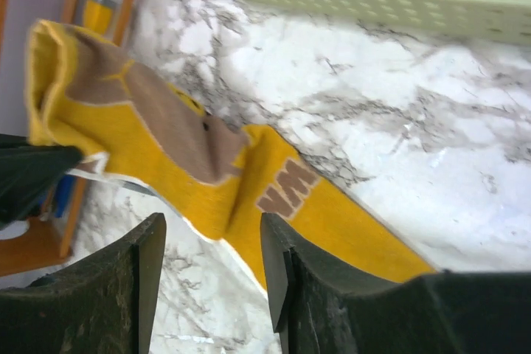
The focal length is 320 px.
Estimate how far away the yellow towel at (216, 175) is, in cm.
31.4
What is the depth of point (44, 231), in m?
0.591
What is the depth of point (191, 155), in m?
0.285
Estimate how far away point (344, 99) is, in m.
0.260
